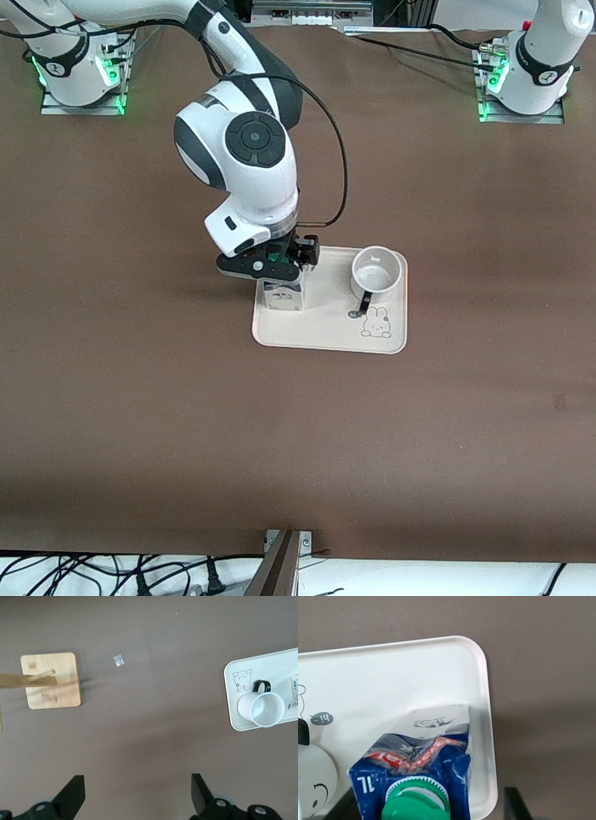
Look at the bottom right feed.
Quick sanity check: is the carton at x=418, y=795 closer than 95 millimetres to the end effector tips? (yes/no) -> Yes
